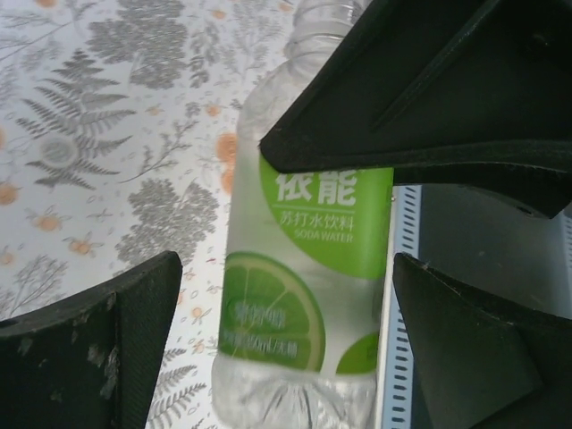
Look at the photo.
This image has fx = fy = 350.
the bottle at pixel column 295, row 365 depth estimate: 4.3 in
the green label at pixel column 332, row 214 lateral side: right
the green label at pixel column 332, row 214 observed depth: 4.4 in
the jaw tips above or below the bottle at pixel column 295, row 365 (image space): above
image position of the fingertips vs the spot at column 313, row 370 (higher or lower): higher
